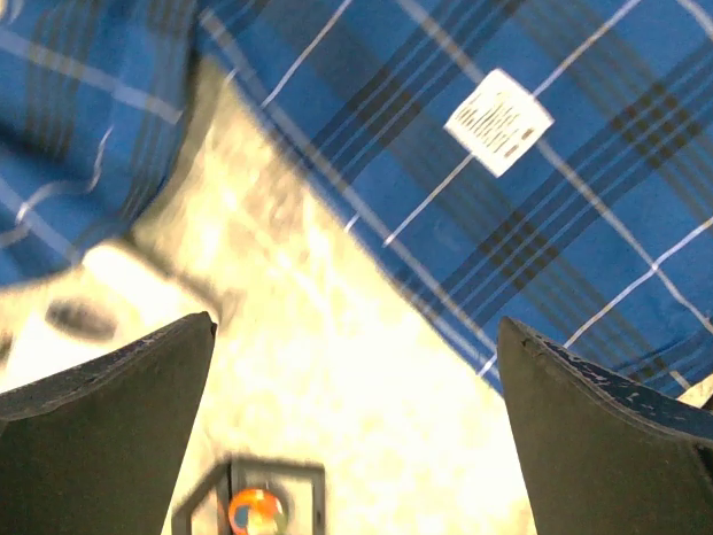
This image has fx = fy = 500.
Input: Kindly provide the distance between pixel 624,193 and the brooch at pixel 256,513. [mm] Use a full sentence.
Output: The real-world distance between pixel 624,193 and the brooch at pixel 256,513 is approximately 325 mm.
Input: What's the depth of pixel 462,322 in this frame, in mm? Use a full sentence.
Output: Along the camera's viewing axis, pixel 462,322 is 314 mm out.
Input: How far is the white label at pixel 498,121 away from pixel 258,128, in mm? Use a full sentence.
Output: Between the white label at pixel 498,121 and pixel 258,128, the distance is 157 mm.
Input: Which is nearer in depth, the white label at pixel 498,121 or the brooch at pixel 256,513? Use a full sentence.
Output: Looking at the white label at pixel 498,121 and the brooch at pixel 256,513, what sits nearer the lens is the white label.
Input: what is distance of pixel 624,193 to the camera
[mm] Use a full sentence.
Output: In this image, the depth of pixel 624,193 is roughly 286 mm.
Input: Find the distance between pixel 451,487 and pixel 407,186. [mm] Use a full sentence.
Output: Going straight from pixel 451,487 to pixel 407,186 covers 207 mm.
